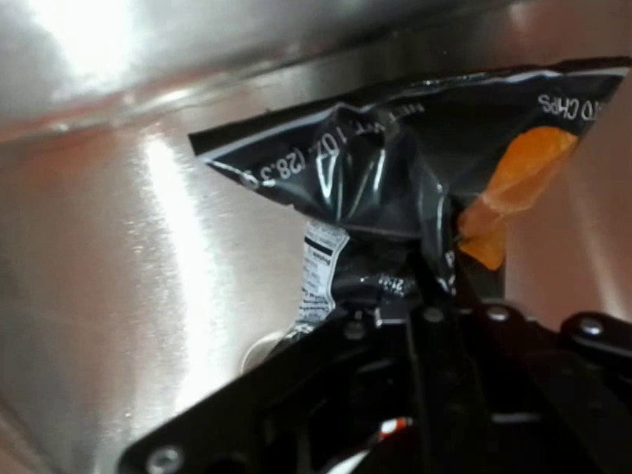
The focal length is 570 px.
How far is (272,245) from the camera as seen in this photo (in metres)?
0.245

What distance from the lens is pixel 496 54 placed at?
0.192 m

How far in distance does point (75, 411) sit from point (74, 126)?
164mm

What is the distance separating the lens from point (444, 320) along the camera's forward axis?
0.371ft

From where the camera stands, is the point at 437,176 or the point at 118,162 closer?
the point at 437,176

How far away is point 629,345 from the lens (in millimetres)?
110

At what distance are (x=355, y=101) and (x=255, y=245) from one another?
0.119m

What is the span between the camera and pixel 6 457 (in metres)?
0.310

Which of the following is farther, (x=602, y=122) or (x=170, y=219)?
(x=170, y=219)

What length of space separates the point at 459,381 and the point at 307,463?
36 millimetres

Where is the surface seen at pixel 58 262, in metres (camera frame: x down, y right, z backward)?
(0.012, -0.115, -0.256)

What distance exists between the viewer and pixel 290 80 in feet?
0.677

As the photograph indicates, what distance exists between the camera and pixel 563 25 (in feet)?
0.597

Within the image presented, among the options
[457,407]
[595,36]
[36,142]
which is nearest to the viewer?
[457,407]

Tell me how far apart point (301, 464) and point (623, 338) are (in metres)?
0.068

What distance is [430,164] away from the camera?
0.132 meters

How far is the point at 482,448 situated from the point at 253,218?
0.563 feet

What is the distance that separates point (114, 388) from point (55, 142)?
136 millimetres

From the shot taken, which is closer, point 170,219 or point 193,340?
point 170,219

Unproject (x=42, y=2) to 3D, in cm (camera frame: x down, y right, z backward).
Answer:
(-8.1, -9.4, -19.6)

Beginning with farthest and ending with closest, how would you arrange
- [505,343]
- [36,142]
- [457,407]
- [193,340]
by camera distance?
[193,340]
[36,142]
[505,343]
[457,407]

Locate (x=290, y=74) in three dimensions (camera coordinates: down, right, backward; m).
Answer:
(-0.059, -0.009, -0.205)

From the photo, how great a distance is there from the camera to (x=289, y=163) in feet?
0.448
